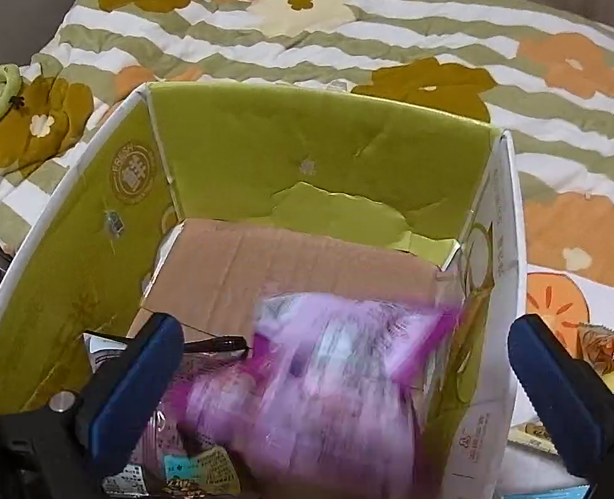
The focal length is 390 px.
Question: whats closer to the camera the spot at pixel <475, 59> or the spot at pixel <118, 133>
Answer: the spot at pixel <118, 133>

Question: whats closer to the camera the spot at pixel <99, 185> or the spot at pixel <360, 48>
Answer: the spot at pixel <99, 185>

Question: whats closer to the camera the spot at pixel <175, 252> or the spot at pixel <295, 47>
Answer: the spot at pixel <175, 252>

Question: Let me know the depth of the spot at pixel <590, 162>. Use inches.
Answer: 21 inches

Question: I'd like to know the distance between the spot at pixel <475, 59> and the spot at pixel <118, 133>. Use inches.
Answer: 29 inches

